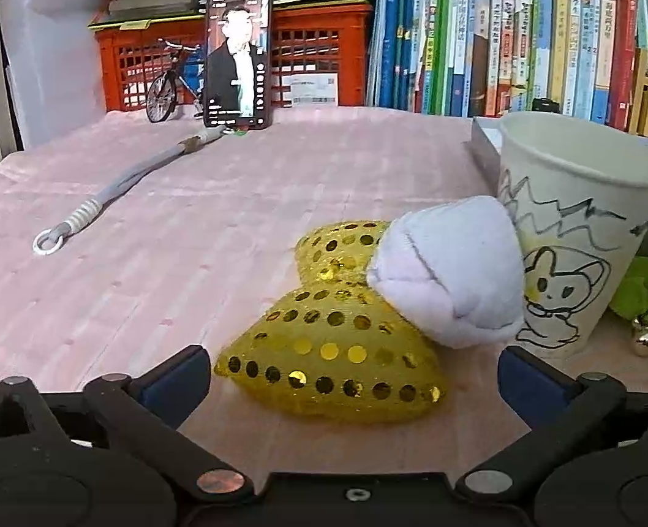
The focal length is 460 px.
- Let me know the depth of the surface at x=234, y=132. Roughly is fine.
- Approx. 470 mm.
- Give the pixel coordinates of the small gold bell.
- x=645, y=343
- Please verify whether the lens is less than 300 mm from the drawn-on paper cup. Reply YES or NO.
- YES.
- Are the camera and the red crate near x=324, y=55 separated by more than 300 mm? Reply YES or NO.
- YES.
- Where in the image can you see the pink tabletop?
- x=54, y=294
- Report the depth value at the surface at x=512, y=461. Roughly is fine.
- Approx. 63 mm.
